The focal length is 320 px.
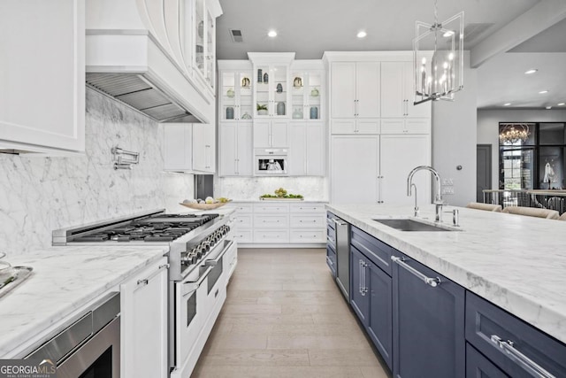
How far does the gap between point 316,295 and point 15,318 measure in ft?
9.31

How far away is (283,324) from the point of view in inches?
103

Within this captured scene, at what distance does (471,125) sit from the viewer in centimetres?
557

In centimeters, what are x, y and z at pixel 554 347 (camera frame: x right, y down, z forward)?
(59, 34, 68)

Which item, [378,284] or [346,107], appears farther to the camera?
[346,107]

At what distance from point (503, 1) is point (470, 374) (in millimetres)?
4776

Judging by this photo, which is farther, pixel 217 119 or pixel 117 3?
pixel 217 119

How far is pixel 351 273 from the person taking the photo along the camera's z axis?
2.70 metres

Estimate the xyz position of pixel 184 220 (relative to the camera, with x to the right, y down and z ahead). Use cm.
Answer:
(-77, 25, 247)

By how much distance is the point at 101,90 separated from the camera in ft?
6.36

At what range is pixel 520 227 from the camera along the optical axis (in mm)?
1906

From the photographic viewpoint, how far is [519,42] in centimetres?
452

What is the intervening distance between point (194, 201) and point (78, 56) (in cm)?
259

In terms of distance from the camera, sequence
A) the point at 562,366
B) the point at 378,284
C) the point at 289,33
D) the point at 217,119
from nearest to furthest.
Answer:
the point at 562,366, the point at 378,284, the point at 289,33, the point at 217,119

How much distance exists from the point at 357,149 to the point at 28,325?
5.22 m

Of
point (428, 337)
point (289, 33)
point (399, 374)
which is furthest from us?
point (289, 33)

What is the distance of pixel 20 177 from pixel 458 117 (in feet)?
20.0

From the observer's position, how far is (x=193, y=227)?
83.0 inches

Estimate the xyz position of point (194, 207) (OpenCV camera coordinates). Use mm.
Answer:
(-1006, 210, 3582)

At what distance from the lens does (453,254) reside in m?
1.21

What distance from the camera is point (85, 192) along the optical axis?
1.86 meters

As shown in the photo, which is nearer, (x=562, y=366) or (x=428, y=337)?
(x=562, y=366)

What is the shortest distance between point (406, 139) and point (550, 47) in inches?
107
